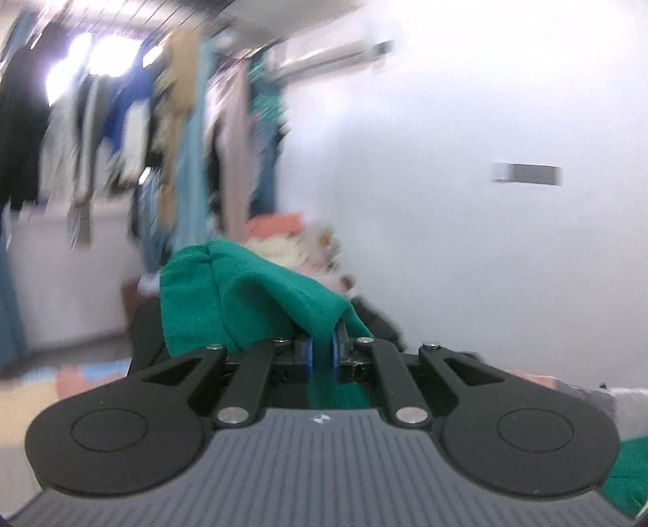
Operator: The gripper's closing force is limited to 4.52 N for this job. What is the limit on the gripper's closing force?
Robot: 4.52 N
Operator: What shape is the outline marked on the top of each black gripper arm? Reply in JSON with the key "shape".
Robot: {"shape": "circle"}
Operator: Guess how far the white wall near x=485, y=243 is from the lens.
Robot: 4.5 ft
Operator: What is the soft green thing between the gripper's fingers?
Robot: A piece of green fabric
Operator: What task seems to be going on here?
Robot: Picking up laundry or clothing
